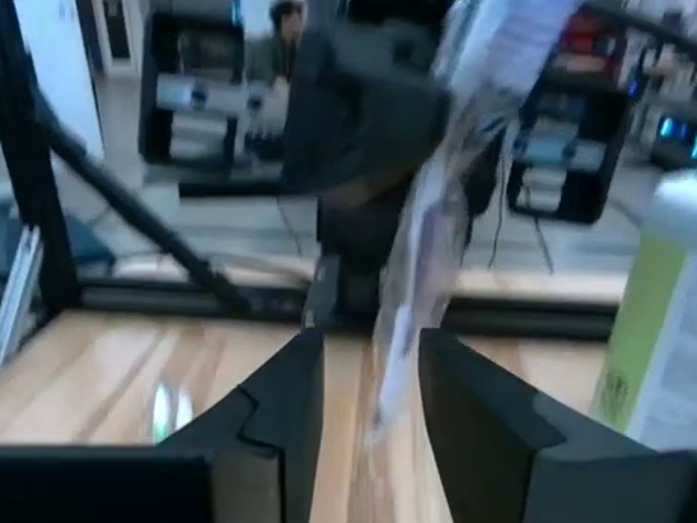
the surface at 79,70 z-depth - 3.548m.
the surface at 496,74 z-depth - 0.103m.
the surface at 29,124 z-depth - 0.472m.
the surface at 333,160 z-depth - 0.162m.
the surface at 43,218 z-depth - 0.518m.
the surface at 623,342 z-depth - 0.386m.
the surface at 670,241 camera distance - 0.337m.
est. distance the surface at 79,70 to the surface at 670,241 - 4.163m.
